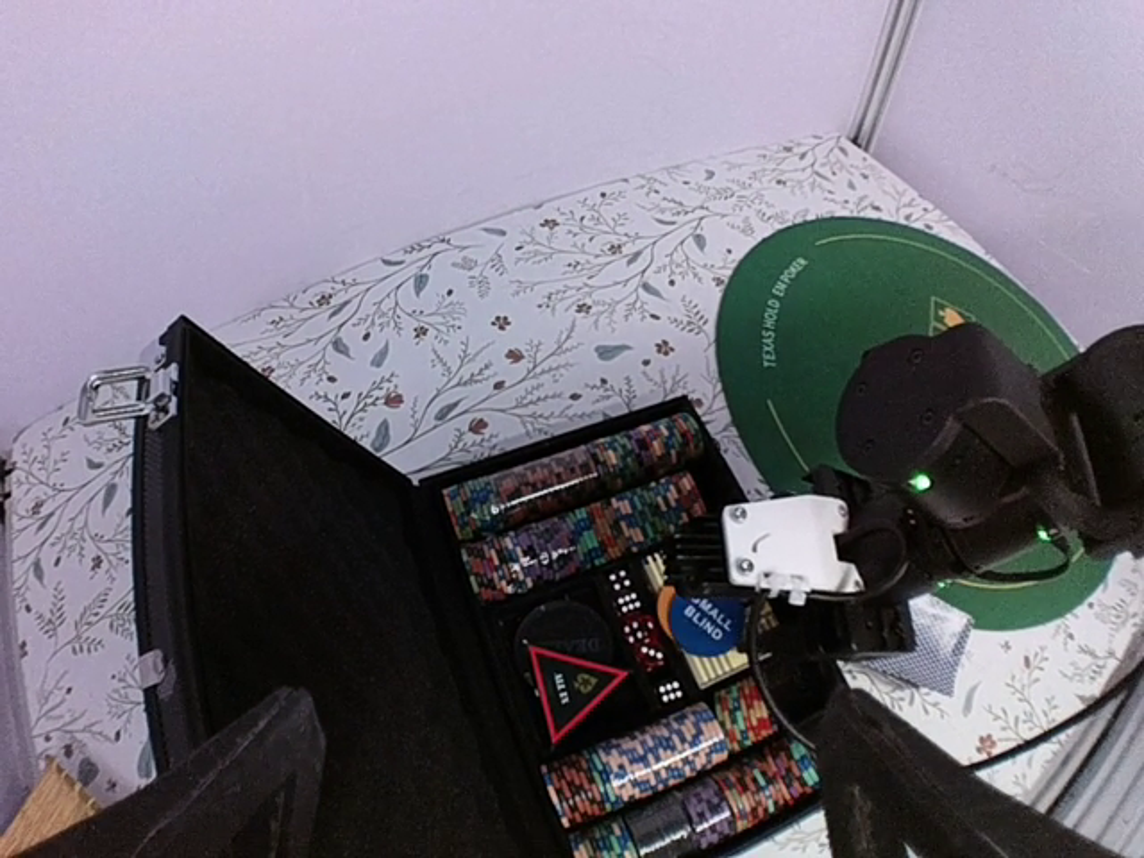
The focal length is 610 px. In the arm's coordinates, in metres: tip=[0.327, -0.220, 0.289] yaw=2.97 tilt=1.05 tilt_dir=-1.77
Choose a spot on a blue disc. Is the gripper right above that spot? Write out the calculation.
Blue disc: at (705, 624)
Spot straight below the gripper: (548, 771)
Error right in the image ≈ 0.092 m
Error up in the image ≈ 0.084 m
Image right, in the arm's axes = (cos(yaw), sin(yaw)) = (cos(2.97), sin(2.97)) = (-0.985, 0.171)
Image up, in the arm's axes = (-sin(yaw), cos(yaw)) = (-0.171, -0.985)
Move = error right * image right + error up * image up = 0.092 * (-0.985, 0.171) + 0.084 * (-0.171, -0.985) = (-0.105, -0.067) m
New position = tip + move = (0.327, -0.220) + (-0.105, -0.067) = (0.222, -0.287) m
Distance to move = sqrt((-0.105)^2 + (-0.067)^2) = 0.125 m
Lined up (within 0.02 m)? 0.125 >= 0.02, so no
